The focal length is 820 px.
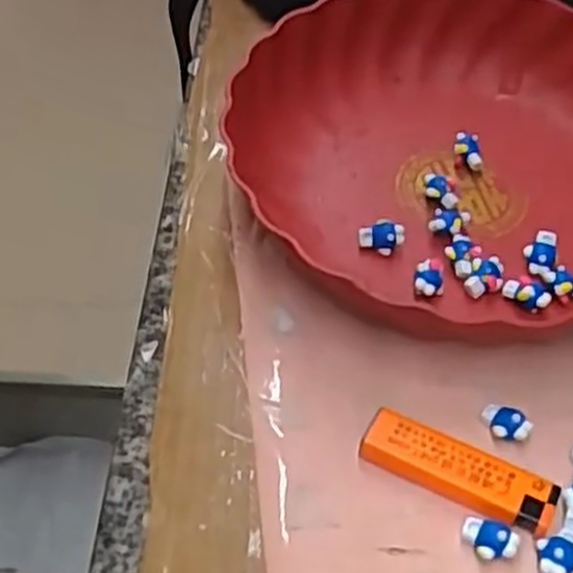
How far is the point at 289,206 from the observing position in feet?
1.406

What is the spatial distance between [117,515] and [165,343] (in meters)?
0.085

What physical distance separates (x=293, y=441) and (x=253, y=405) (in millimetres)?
24

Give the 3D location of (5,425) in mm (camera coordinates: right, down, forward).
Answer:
(-382, 192, 1158)

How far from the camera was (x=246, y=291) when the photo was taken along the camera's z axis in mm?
397

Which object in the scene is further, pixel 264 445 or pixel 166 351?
pixel 166 351

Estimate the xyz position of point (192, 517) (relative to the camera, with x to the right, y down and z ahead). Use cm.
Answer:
(-3.7, 9.1, 32.2)

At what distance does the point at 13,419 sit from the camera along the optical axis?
114.6 cm

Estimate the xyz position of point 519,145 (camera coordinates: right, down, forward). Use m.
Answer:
(0.140, -0.084, 0.486)

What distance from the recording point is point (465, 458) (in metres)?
0.323

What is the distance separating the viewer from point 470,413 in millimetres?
352

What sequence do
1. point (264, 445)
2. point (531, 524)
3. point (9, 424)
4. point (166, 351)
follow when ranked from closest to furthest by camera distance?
1. point (531, 524)
2. point (264, 445)
3. point (166, 351)
4. point (9, 424)

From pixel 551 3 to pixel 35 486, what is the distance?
0.976m

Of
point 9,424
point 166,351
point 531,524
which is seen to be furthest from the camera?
point 9,424

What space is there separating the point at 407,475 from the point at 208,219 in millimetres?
176

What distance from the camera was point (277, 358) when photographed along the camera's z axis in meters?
0.368

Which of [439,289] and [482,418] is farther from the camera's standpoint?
[439,289]

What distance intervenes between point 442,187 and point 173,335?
0.160 metres

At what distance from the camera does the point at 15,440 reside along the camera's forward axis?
1.175 m

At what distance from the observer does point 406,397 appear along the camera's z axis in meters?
0.357

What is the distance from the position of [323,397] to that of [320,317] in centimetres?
4.5

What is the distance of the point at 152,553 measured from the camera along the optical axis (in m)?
0.318

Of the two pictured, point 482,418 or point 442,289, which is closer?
point 482,418
